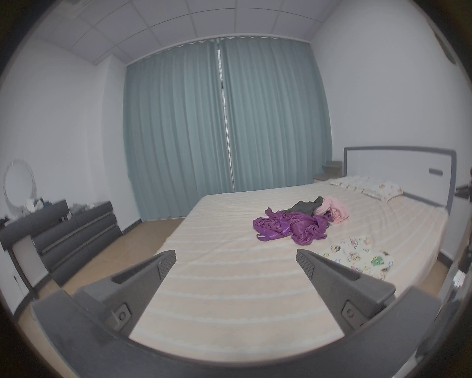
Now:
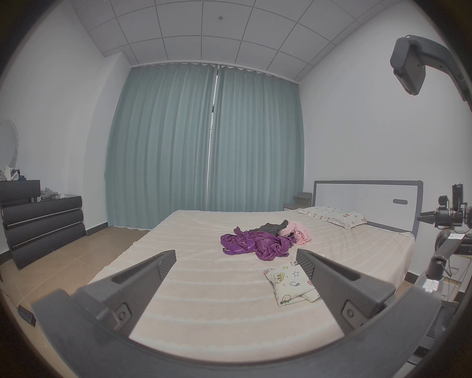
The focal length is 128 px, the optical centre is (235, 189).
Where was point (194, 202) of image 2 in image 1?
[220, 185]
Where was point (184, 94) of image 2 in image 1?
[188, 77]
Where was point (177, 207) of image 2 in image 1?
[204, 192]
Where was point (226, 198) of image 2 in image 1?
[251, 176]
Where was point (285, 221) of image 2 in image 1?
[320, 198]
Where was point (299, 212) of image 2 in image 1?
[330, 183]
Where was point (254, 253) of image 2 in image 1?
[290, 237]
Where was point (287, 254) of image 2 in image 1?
[325, 236]
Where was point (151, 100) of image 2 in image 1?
[155, 91]
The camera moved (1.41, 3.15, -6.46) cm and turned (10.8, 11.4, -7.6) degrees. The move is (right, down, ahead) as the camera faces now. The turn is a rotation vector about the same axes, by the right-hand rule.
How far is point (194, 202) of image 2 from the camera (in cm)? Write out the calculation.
In image 1: (220, 185)
Lens distortion: small
Corrected for the turn = (220, 185) rotated by (-10.8, -11.4, 7.6) degrees = (192, 206)
Shift in y = 206 − 202 = 4 px, too small to triangulate
Depth by eye ≈ 172.4 cm
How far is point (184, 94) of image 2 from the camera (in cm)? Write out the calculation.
In image 1: (188, 77)
Lens distortion: too large to triangulate
Depth by eye ≈ 162.0 cm
